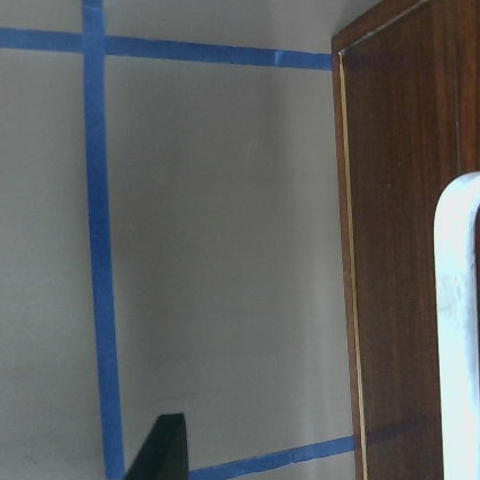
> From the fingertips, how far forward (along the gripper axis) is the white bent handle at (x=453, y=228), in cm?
Something like 1.7 centimetres.
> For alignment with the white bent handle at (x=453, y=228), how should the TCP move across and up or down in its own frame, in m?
Move the gripper 0.037 metres right and 0.059 metres up.
